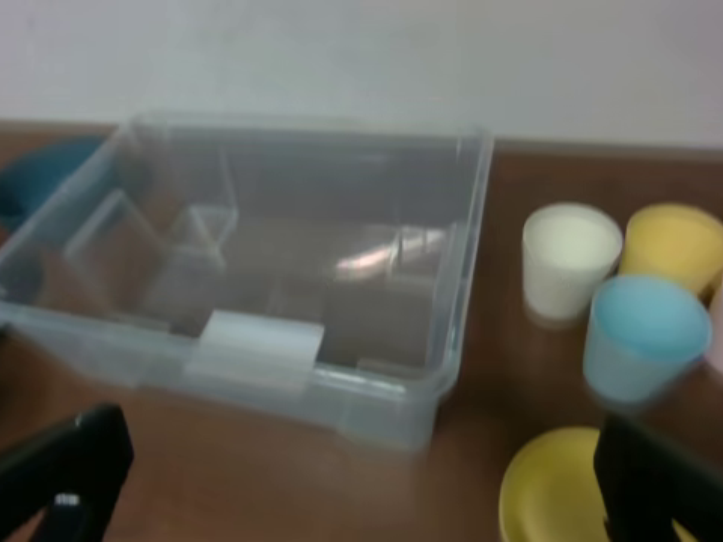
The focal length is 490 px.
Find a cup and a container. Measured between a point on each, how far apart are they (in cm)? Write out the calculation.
Cup: at (573, 234), depth ≈ 42.7 cm
Container: at (250, 247), depth ≈ 55.7 cm
Difference across the image ≈ 31.0 cm
Depth difference = 55.7 − 42.7 = 13.0 cm
Total distance = √(difference across the image² + depth difference²) = √(31.0² + 13.0²) = 33.6 cm
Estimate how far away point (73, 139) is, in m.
0.649
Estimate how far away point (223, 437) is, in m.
0.415
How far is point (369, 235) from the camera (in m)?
0.542
